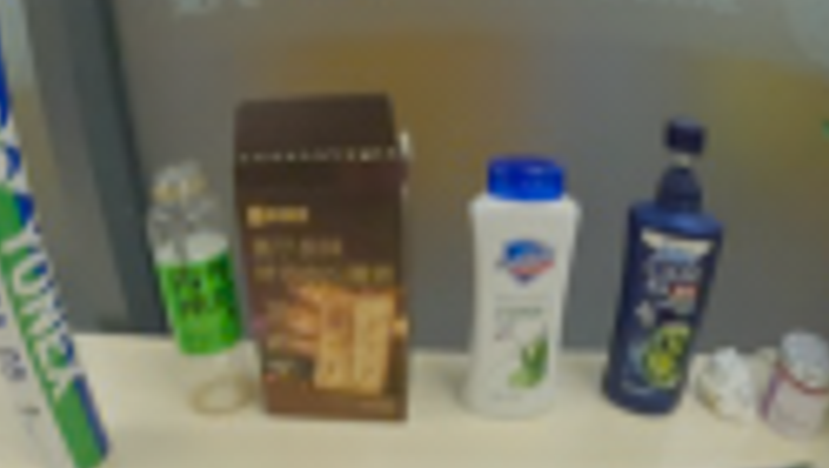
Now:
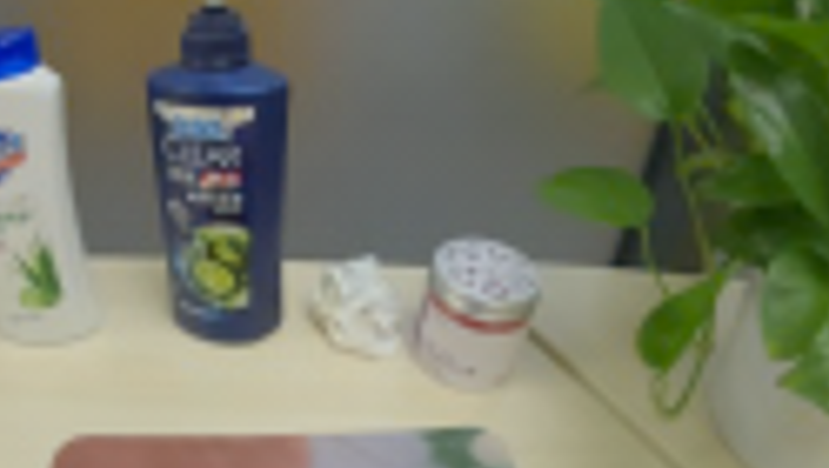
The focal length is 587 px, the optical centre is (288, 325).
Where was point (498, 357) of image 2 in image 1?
[817, 414]
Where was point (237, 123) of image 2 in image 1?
[700, 252]
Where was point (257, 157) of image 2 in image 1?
[706, 276]
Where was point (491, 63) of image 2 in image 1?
[778, 193]
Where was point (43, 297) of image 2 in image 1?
[528, 379]
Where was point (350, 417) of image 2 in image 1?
[742, 462]
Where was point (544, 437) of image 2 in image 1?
out of view
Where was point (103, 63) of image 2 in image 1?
hidden
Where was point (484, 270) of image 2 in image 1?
[811, 354]
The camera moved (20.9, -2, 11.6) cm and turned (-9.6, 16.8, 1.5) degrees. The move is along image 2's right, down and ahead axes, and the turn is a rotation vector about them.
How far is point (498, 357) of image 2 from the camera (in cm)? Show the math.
Same point in image 1: (817, 414)
Lens distortion: too large to triangulate
Depth ~ 33.7 cm
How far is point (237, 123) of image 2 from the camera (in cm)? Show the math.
Same point in image 1: (700, 252)
Lens distortion: too large to triangulate
Depth ~ 28.5 cm
